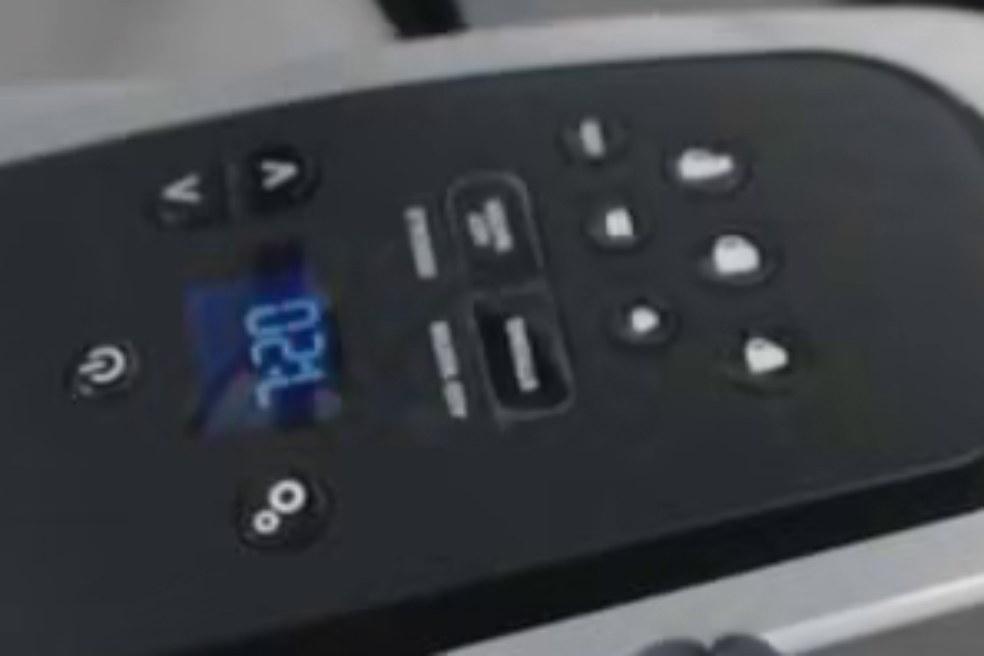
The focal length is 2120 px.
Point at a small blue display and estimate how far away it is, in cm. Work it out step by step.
Position in the image: (266, 326)
Edge pixels: (196, 348), (334, 340)
Size in pixels = √((334 - 196)² + (348 - 340)²) = 138 px
True size ≈ 1.7 cm
Depth = focal length · true size / size in pixels = 2120 · 1.7 / 138 = 26.1 cm
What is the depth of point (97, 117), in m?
0.282
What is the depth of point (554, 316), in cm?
25.7
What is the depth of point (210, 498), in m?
0.246
